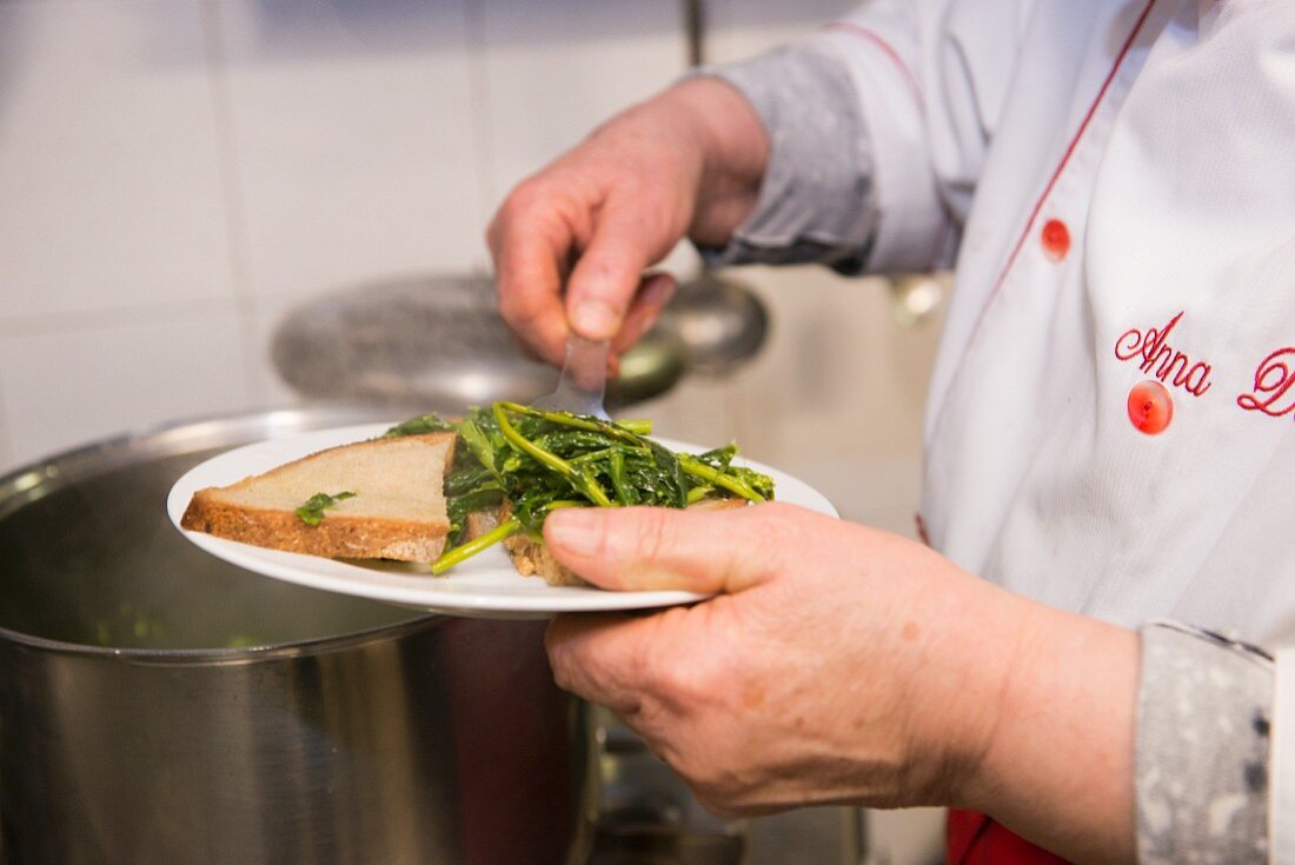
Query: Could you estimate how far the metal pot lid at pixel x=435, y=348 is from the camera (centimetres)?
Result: 100.7 centimetres
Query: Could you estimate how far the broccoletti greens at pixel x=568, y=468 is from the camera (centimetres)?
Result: 66.5 centimetres
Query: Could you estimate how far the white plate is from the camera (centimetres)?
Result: 60.9 centimetres
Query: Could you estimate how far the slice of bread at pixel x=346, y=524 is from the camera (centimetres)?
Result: 63.7 centimetres
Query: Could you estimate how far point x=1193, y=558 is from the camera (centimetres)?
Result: 65.5 centimetres
